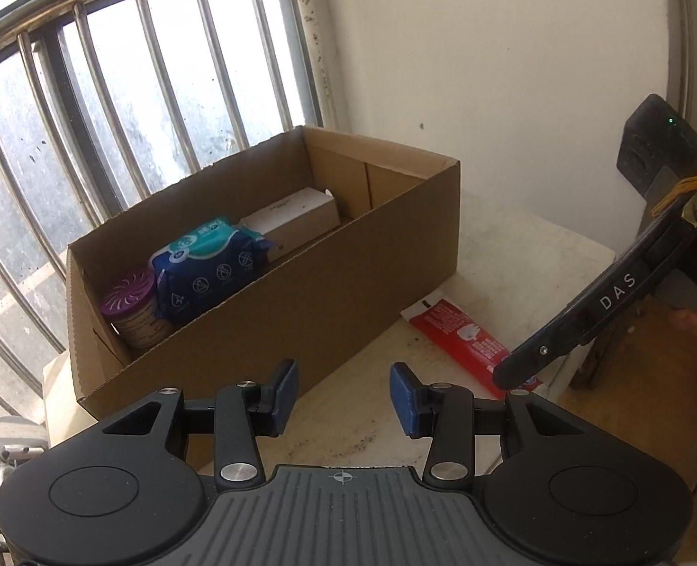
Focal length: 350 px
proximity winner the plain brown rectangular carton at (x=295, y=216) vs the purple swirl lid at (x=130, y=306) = purple swirl lid
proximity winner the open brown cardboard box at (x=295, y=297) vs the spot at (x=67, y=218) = open brown cardboard box at (x=295, y=297)
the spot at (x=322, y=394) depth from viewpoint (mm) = 266
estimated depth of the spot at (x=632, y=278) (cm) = 13.6
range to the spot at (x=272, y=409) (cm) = 9.7
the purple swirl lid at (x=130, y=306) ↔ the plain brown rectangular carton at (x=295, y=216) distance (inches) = 8.2
